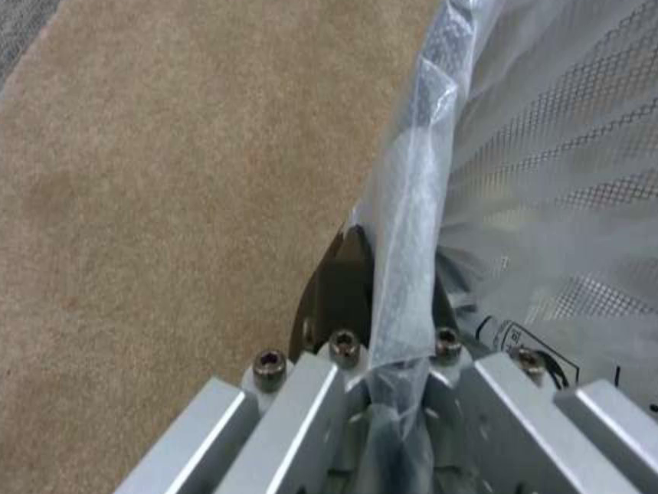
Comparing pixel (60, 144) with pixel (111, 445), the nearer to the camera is pixel (111, 445).
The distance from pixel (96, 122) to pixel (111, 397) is 8.8 inches.
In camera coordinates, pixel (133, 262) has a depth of 14.4 inches.
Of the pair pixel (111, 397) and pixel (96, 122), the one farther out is pixel (96, 122).
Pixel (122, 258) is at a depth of 14.4 inches.
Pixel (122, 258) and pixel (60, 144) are 4.7 inches apart.
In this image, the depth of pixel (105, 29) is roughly 17.5 inches.
